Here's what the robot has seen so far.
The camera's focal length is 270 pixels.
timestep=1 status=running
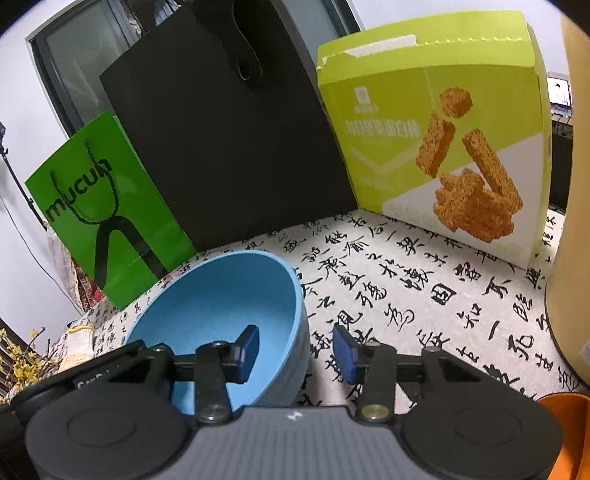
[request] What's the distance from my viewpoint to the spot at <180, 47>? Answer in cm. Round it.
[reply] 22
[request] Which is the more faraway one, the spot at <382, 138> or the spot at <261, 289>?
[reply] spot at <382, 138>
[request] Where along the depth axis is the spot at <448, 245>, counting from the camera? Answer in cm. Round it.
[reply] 23
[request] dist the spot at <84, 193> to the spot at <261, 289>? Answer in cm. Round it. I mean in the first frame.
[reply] 33
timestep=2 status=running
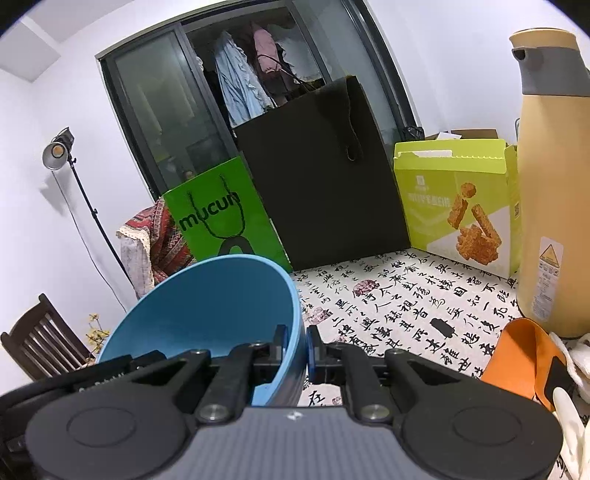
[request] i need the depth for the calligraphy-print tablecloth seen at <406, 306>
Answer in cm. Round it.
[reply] 38
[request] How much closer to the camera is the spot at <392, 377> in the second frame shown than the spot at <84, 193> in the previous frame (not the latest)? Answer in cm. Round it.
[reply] 22
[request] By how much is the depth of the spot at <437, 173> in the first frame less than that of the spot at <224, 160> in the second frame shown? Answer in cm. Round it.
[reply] 172
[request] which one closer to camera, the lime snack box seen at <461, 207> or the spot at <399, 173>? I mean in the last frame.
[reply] lime snack box seen at <461, 207>
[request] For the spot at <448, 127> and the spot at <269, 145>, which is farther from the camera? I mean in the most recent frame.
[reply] spot at <448, 127>
